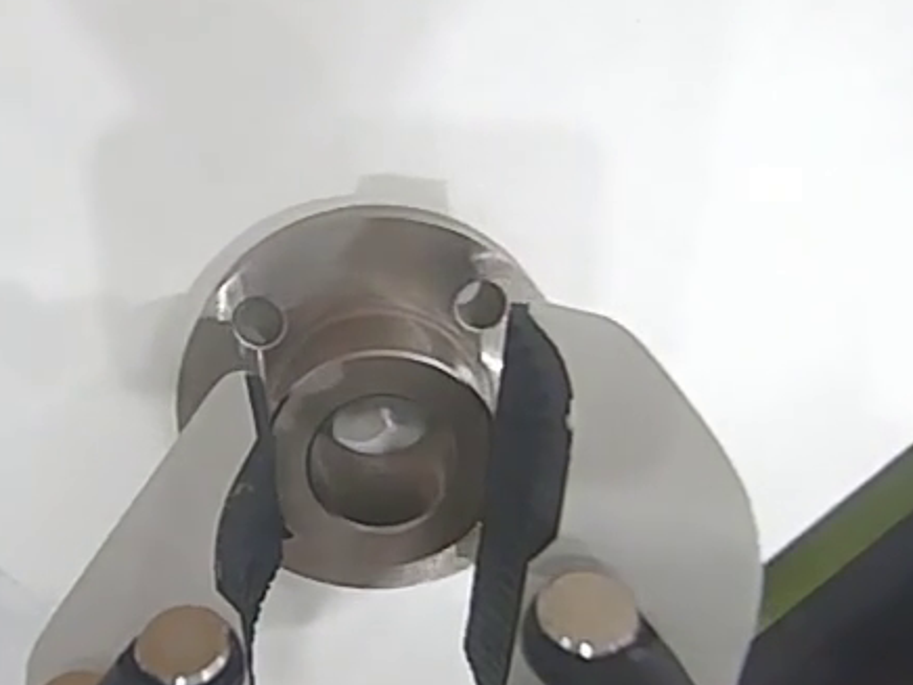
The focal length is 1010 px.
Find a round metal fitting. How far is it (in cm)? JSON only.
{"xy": [373, 317], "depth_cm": 13.0}
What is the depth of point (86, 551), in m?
0.156
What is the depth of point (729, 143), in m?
0.132
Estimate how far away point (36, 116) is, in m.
0.132
